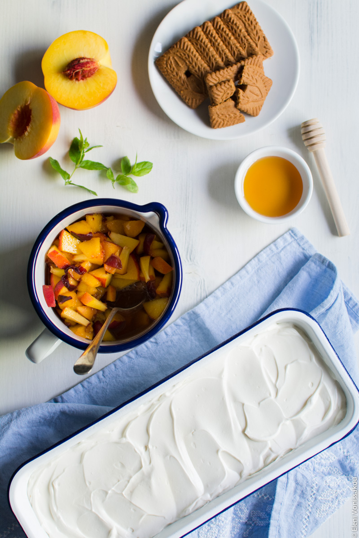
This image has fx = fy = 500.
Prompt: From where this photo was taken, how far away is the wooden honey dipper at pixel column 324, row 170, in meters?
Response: Estimated at 0.527 meters.

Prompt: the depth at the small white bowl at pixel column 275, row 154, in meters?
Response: Around 0.515 meters.

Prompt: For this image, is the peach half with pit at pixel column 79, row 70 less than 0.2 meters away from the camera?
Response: no

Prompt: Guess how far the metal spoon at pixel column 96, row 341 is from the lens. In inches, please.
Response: It's about 17.2 inches away.

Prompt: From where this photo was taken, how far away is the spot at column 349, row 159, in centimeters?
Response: Its depth is about 54.4 centimeters.

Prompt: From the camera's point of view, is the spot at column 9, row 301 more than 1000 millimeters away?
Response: no

